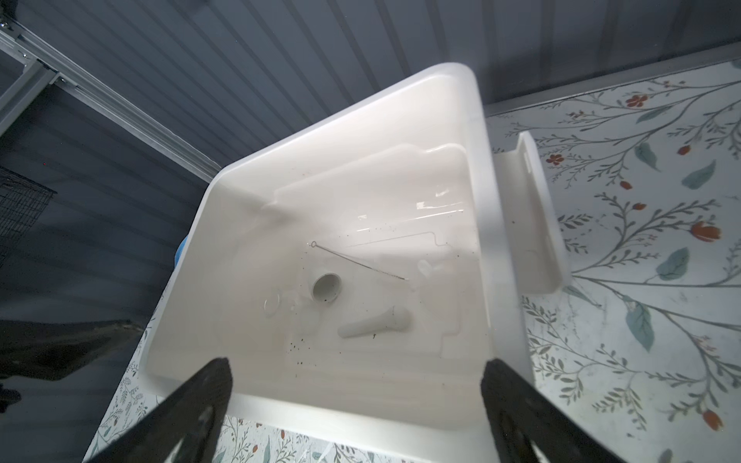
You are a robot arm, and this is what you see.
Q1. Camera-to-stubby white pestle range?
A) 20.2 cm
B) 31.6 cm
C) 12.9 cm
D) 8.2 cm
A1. B) 31.6 cm

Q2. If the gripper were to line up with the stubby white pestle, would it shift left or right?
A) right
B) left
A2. A) right

